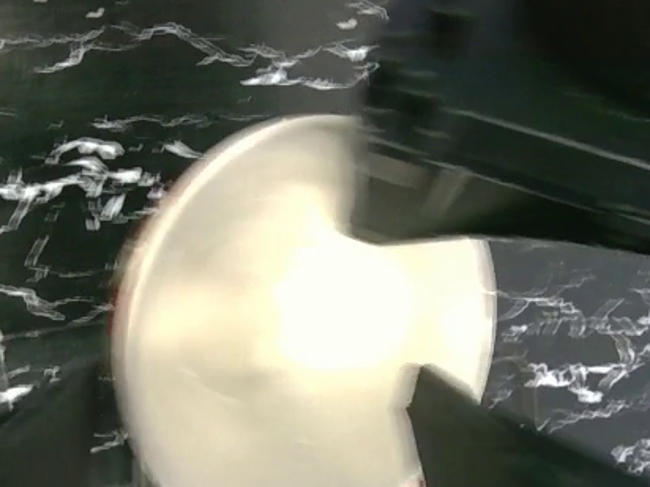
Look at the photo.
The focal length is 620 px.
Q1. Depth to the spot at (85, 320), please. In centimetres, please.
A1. Approx. 35.4 cm

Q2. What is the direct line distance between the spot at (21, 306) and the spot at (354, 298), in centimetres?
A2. Approx. 22.6 cm

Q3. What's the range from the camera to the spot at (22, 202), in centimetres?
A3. Approx. 33.4 cm

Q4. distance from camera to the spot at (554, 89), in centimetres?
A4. Approx. 10.8 cm

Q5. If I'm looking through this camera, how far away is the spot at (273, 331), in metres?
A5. Approx. 0.187 m

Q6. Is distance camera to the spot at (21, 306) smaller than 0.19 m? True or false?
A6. False

